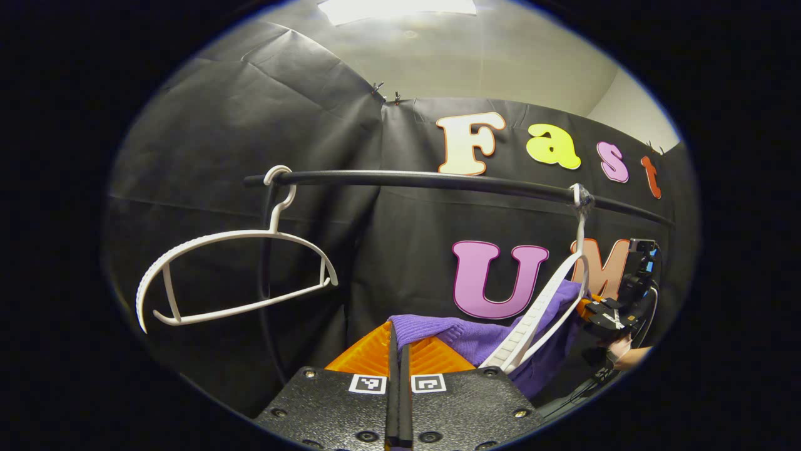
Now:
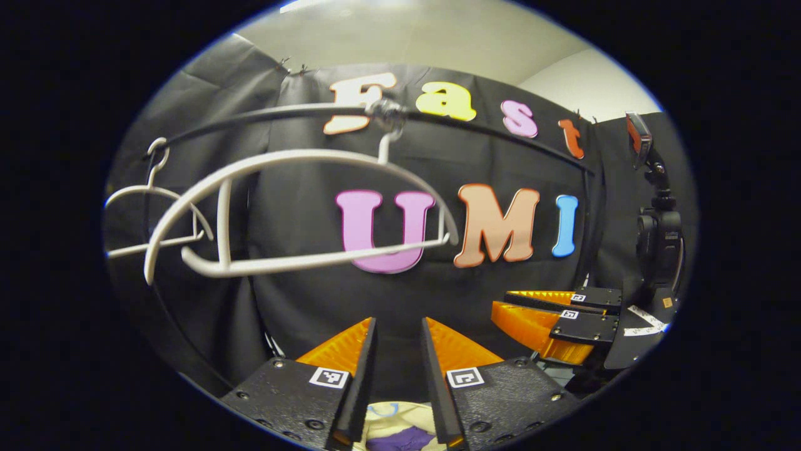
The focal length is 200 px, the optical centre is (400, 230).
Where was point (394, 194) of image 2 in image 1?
[511, 247]
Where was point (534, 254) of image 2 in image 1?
[618, 300]
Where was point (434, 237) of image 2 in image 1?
[542, 287]
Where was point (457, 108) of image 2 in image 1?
[563, 155]
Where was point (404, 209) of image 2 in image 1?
[520, 262]
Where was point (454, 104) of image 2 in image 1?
[560, 151]
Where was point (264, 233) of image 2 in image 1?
[373, 274]
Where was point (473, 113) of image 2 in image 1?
[578, 160]
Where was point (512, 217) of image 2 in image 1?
[609, 267]
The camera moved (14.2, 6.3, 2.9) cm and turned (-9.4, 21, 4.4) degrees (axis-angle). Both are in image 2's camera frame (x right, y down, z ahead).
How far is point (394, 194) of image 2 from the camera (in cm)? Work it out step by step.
Same point in image 1: (511, 247)
Lens distortion: too large to triangulate
Depth by eye ≈ 59.5 cm
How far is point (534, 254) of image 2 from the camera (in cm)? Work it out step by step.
Same point in image 1: (618, 300)
Lens distortion: too large to triangulate
Depth by eye ≈ 59.0 cm
